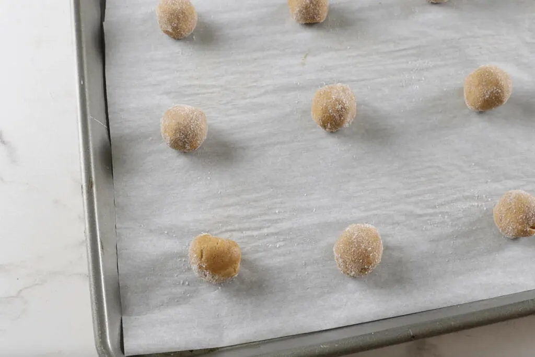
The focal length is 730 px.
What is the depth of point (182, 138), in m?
0.426
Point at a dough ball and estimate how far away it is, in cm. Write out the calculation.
Pixel: (358, 250)
Edges: (347, 275), (370, 225)
Size in pixels = sqrt((370 - 347)^2 + (275 - 225)^2) = 55 px
Real size: about 3.2 cm
Distance from the camera = focal length * real size / size in pixels = 730 * 3.2 / 55 = 42.5 cm
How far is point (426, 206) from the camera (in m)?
0.438
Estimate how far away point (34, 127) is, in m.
0.463
